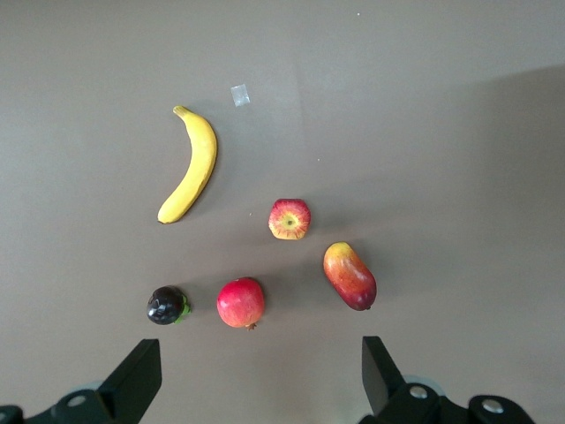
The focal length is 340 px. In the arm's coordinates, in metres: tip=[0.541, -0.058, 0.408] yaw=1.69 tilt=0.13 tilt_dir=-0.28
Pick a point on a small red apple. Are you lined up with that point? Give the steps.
Small red apple: at (289, 220)
Where the gripper would land: (289, 208)
Gap right in the picture ~ -0.001 m
Gap up in the picture ~ -0.017 m
Picture right, in the arm's axes = (cos(yaw), sin(yaw)) = (cos(1.69), sin(1.69)) = (-0.119, 0.993)
Picture up, in the arm's axes = (-sin(yaw), cos(yaw)) = (-0.993, -0.119)
Move = gap right * picture right + gap up * picture up = -0.001 * (-0.119, 0.993) + (-0.017) * (-0.993, -0.119) = (0.017, 0.001) m
New position = tip + move = (0.541, -0.058) + (0.017, 0.001) = (0.558, -0.057) m
Length of the move = sqrt(0.017**2 + 0.001**2) = 0.017 m
Lined up (within 0.02 m)? 0.017 < 0.02, so yes
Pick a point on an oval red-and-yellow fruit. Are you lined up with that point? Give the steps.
Oval red-and-yellow fruit: at (348, 274)
Where the gripper would land: (289, 208)
Gap right in the picture ~ 0.090 m
Gap up in the picture ~ -0.107 m
Picture right, in the arm's axes = (cos(yaw), sin(yaw)) = (cos(1.69), sin(1.69)) = (-0.119, 0.993)
Picture up, in the arm's axes = (-sin(yaw), cos(yaw)) = (-0.993, -0.119)
Move = gap right * picture right + gap up * picture up = 0.090 * (-0.119, 0.993) + (-0.107) * (-0.993, -0.119) = (0.096, 0.102) m
New position = tip + move = (0.541, -0.058) + (0.096, 0.102) = (0.637, 0.044) m
Length of the move = sqrt(0.096**2 + 0.102**2) = 0.140 m
Lined up (within 0.02 m)? 0.140 >= 0.02, so no
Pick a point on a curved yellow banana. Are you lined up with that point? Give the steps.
Curved yellow banana: at (179, 202)
Where the gripper would land: (289, 208)
Gap right in the picture ~ -0.174 m
Gap up in the picture ~ 0.009 m
Picture right, in the arm's axes = (cos(yaw), sin(yaw)) = (cos(1.69), sin(1.69)) = (-0.119, 0.993)
Picture up, in the arm's axes = (-sin(yaw), cos(yaw)) = (-0.993, -0.119)
Move = gap right * picture right + gap up * picture up = -0.174 * (-0.119, 0.993) + 0.009 * (-0.993, -0.119) = (0.012, -0.174) m
New position = tip + move = (0.541, -0.058) + (0.012, -0.174) = (0.553, -0.232) m
Length of the move = sqrt(0.012**2 + (-0.174)**2) = 0.174 m
Lined up (within 0.02 m)? 0.174 >= 0.02, so no
